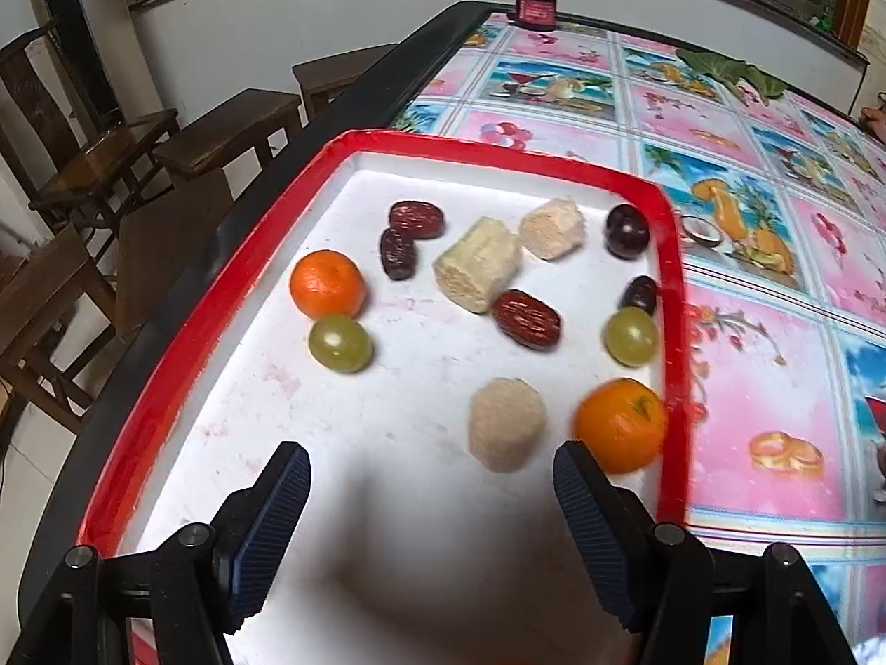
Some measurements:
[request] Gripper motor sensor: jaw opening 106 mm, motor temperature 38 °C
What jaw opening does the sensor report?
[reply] 106 mm
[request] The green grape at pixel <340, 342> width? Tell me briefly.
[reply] Looks like 2.9 centimetres.
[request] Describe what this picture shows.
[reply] A black two-fingered gripper is held over a white tray with a red rim that holds small oranges, grapes, red dates and pale chunks of food, on a table with a colourful fruit-patterned cover.
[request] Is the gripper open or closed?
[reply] The gripper is open, with its two fingers apart.
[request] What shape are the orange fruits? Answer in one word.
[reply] Round
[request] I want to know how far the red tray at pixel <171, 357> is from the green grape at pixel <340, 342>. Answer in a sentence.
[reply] I get 7.5 centimetres.
